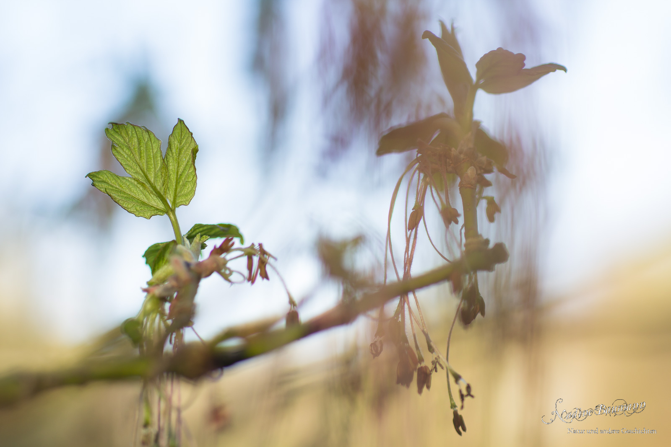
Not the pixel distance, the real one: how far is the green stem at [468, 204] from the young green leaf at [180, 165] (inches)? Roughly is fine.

3 inches

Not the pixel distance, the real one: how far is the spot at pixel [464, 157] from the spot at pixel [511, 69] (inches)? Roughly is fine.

1 inch

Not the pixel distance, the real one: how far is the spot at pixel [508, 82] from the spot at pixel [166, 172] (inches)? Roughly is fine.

3 inches

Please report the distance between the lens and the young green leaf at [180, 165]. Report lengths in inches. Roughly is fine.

The camera is 4 inches from the young green leaf at [180, 165].

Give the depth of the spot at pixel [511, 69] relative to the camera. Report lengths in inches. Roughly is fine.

The spot at pixel [511, 69] sits about 4 inches away.

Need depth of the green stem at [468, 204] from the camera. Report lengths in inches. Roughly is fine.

Estimated at 4 inches.

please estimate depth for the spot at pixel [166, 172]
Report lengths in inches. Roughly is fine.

4 inches.

